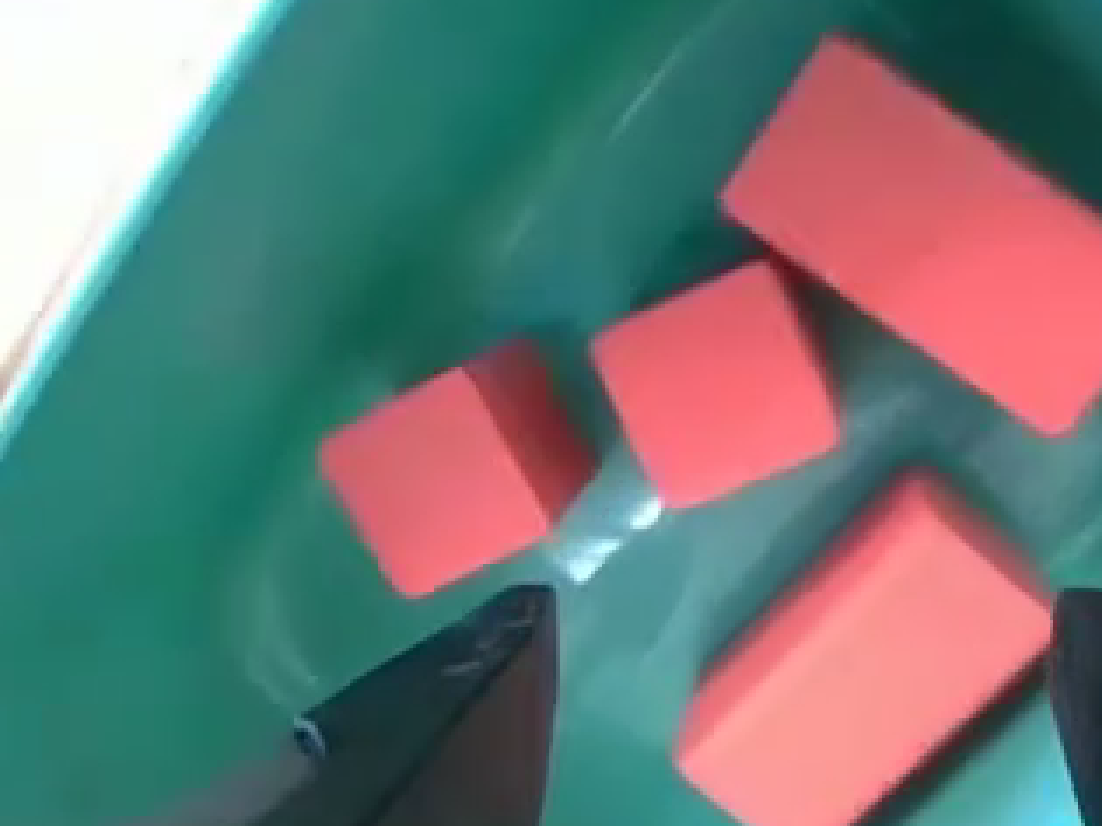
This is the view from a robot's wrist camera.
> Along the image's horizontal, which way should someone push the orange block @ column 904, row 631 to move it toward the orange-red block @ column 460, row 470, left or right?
Left.
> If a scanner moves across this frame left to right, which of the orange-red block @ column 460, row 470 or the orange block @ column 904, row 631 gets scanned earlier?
The orange-red block.
